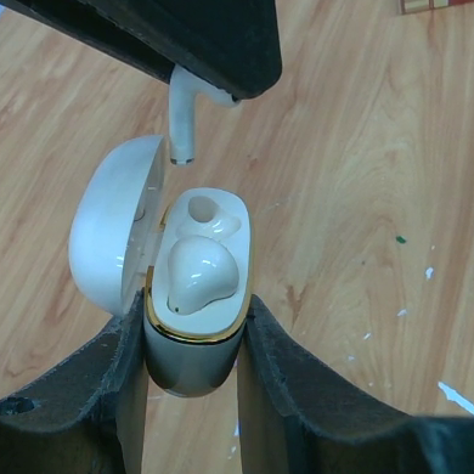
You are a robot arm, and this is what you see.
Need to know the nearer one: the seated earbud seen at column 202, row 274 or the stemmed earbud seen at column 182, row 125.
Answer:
The seated earbud
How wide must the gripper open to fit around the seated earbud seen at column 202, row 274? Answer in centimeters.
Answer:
1.4 centimeters
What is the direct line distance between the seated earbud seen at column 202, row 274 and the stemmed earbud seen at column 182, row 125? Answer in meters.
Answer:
0.042 meters
